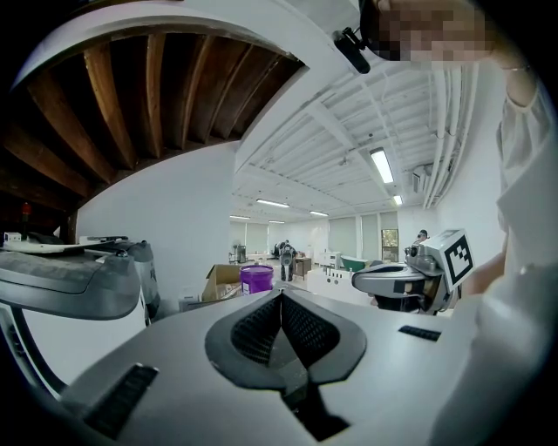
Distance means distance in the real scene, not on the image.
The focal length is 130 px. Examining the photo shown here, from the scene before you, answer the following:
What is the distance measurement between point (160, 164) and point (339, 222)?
638.6cm

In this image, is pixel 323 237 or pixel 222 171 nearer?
pixel 222 171

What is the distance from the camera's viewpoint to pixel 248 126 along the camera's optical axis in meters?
1.430

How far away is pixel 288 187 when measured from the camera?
3.221 meters

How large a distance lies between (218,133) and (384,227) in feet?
19.574

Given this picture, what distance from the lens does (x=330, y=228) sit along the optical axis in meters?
6.184

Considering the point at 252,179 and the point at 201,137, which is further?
the point at 252,179

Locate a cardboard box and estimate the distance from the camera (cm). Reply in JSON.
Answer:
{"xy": [221, 281], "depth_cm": 101.2}

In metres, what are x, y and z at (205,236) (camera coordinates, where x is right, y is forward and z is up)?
(-0.805, 1.346, -0.143)

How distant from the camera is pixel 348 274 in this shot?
2846 mm

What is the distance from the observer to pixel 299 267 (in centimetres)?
460.0

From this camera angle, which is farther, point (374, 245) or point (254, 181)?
point (374, 245)

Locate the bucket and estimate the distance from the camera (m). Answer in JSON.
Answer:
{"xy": [257, 280], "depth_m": 0.540}

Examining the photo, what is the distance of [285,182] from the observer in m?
2.998

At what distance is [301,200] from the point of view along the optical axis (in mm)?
4505

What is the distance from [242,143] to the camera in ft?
4.990

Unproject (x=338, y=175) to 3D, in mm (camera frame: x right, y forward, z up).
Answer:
(1370, 2725, 1092)

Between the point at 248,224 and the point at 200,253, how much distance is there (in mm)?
5377

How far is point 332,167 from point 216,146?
84.25 inches
